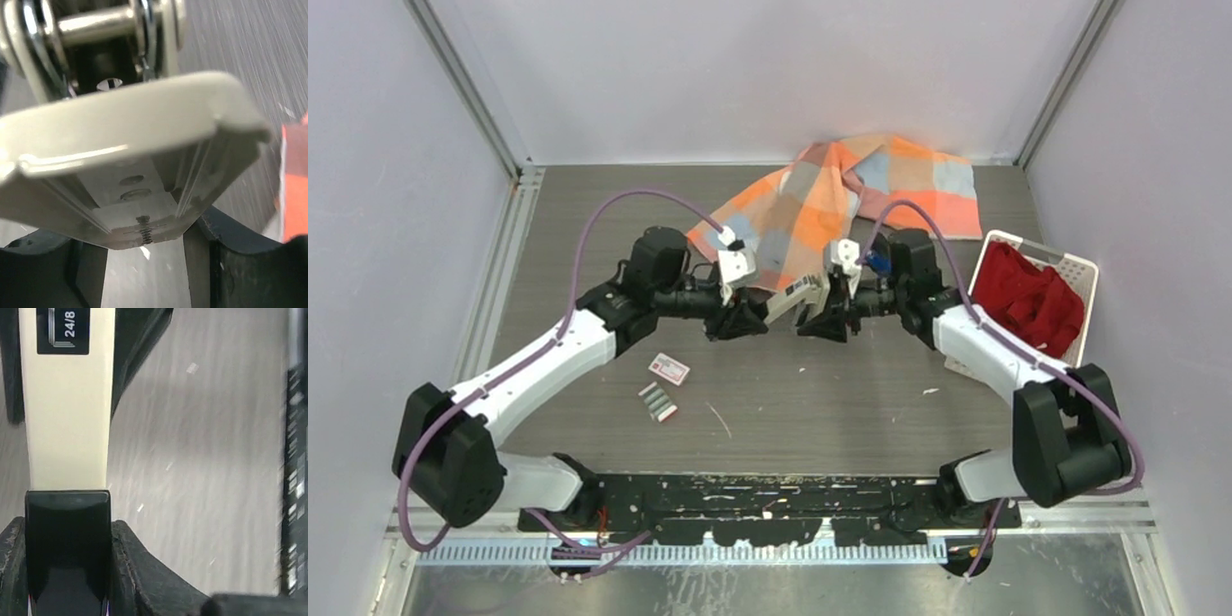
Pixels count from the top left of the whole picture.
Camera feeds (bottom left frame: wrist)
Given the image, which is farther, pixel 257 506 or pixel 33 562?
pixel 257 506

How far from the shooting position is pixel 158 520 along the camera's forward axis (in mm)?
354

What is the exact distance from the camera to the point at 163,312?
0.537ft

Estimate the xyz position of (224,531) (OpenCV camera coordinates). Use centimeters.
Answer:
(6.1, 6.3, 36.6)

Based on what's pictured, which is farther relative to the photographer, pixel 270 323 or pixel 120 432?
pixel 270 323

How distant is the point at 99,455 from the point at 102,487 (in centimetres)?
1.0

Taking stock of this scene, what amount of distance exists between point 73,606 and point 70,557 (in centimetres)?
1.7

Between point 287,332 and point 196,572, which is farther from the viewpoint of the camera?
point 287,332

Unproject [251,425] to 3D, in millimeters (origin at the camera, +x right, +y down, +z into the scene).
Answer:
(93, -35, 413)

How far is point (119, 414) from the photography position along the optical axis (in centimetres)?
38.1

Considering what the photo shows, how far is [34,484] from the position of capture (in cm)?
11.0

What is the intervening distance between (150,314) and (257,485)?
267mm

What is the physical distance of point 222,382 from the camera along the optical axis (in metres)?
0.42

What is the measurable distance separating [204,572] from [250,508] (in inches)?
2.97

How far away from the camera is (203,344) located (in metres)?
0.43

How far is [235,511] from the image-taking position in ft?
1.23

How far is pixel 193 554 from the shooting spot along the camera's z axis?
352mm
